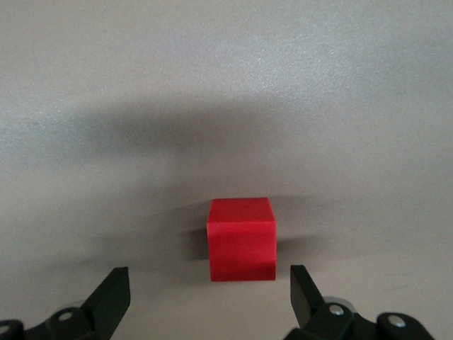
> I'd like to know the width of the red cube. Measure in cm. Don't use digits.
four centimetres
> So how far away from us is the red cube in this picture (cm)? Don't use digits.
fourteen centimetres
